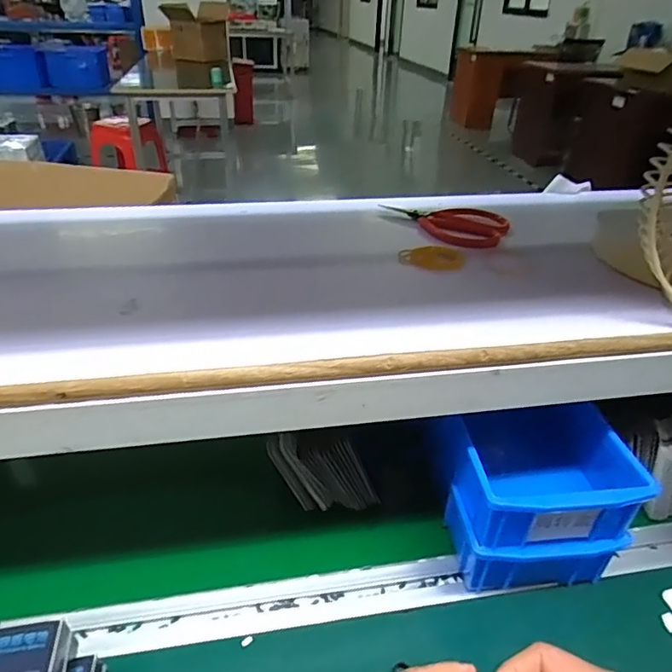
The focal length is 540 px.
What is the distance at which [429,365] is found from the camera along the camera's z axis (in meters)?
0.36

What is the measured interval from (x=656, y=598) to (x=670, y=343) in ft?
0.77

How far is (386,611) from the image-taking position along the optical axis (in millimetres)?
451

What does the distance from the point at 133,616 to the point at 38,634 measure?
0.450 ft

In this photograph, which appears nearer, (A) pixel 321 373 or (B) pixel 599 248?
(A) pixel 321 373

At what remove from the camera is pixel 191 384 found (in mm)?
336

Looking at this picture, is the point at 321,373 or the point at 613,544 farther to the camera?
the point at 613,544

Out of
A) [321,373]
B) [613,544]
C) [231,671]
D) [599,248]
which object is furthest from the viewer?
[599,248]

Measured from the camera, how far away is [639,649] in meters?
0.44

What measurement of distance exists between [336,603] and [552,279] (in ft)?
1.11

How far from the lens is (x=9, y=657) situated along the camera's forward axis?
0.998 feet

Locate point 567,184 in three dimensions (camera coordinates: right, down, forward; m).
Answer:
(0.276, -0.180, 0.639)

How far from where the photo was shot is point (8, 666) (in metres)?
0.30

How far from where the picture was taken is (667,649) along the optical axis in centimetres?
43.1

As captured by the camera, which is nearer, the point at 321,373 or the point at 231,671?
the point at 321,373

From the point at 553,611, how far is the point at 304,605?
211mm

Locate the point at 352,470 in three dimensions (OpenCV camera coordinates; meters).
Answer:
(0.015, 0.122, 0.485)

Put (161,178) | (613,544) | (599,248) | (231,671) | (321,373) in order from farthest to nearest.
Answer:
(161,178)
(599,248)
(613,544)
(231,671)
(321,373)

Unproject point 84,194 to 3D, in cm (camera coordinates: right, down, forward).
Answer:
(-79.9, -45.2, 170.6)

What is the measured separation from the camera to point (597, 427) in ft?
1.54

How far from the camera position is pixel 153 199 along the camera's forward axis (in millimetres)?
1604

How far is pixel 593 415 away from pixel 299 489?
274 millimetres

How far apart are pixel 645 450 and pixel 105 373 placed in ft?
1.57
